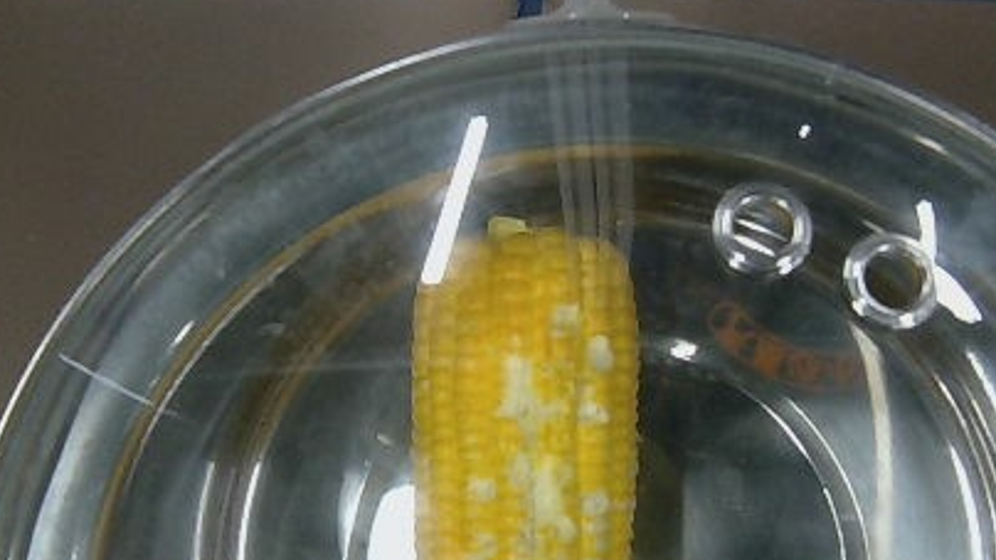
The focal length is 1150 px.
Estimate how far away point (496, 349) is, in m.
0.244
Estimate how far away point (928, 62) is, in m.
0.324
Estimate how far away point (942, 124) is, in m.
0.198
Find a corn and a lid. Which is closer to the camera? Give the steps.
Corn: at (526, 334), depth ≈ 24.3 cm
Lid: at (706, 312), depth ≈ 28.6 cm
Comparison: 24.3 < 28.6
Closer: corn
